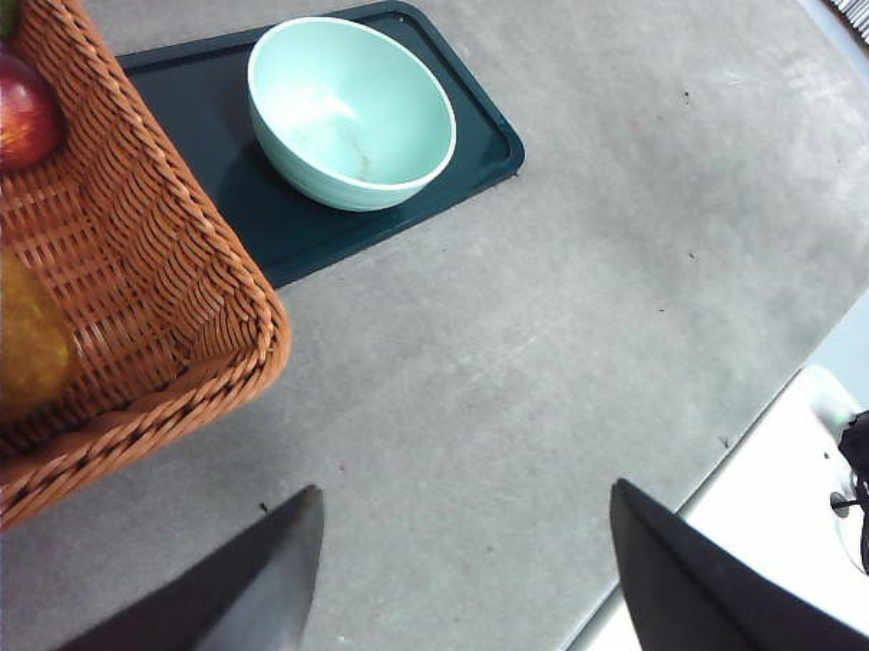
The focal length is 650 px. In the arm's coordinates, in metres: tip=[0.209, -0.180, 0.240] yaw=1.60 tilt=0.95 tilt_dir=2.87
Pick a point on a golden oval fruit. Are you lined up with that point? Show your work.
Golden oval fruit: at (26, 352)
Going straight down, the gripper lands at: (291, 639)
Offset right in the picture ≈ -0.110 m
Offset up in the picture ≈ 0.069 m
Picture right, in the arm's axes = (cos(yaw), sin(yaw)) = (cos(1.60), sin(1.60)) = (-0.029, 1.000)
Picture up, in the arm's axes = (-sin(yaw), cos(yaw)) = (-1.000, -0.029)
Move = offset right × picture right + offset up × picture up = -0.110 × (-0.029, 1.000) + 0.069 × (-1.000, -0.029) = (-0.066, -0.112) m
Target = tip + move = (0.209, -0.180) + (-0.066, -0.112) = (0.143, -0.292) m
Length of the move = √((-0.066)² + (-0.112)²) = 0.130 m
Lined up (within 0.02 m)? 0.130 ≥ 0.02, so no
